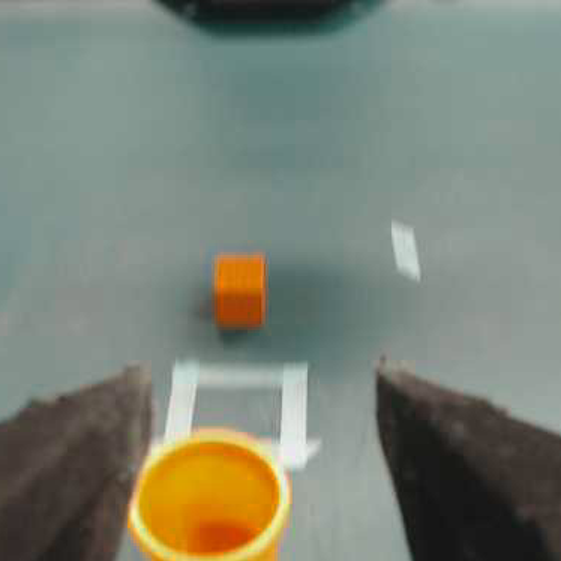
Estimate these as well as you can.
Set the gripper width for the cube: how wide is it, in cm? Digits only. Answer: 2.7
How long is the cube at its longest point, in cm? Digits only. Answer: 4.1
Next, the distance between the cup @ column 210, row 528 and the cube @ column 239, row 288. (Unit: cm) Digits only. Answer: 14.5
